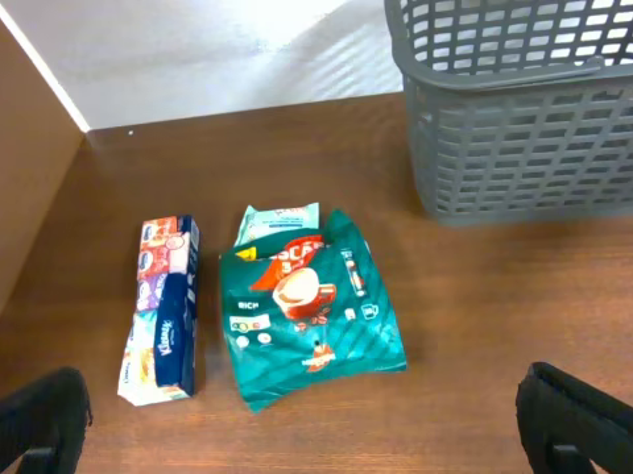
1. Along the viewing direction, how far away is point (542,415)?
(a) 0.058 meters
(b) 0.086 meters
(c) 0.186 meters
(d) 0.126 meters
(b)
2. Find the depth of point (128,267).
(a) 1.274 meters
(b) 0.667 meters
(b)
3. Give the 3D distance separating point (67,286) and point (571,186).
(a) 1.266 meters
(b) 2.193 meters
(c) 0.731 meters
(c)
4. Is it the case that point (488,390) lies farther from the camera than point (426,287)?
(a) No
(b) Yes
(a)
5. Estimate depth: point (571,186).
(a) 0.250 meters
(b) 0.054 meters
(c) 0.117 meters
(d) 0.536 meters
(d)
6. Can you measure point (542,415) to point (128,267)?
(a) 0.673 meters
(b) 1.376 meters
(c) 0.330 meters
(a)
7. For this image, determine the depth of point (67,286).
(a) 0.329 meters
(b) 1.321 meters
(c) 2.645 meters
(d) 0.659 meters
(d)
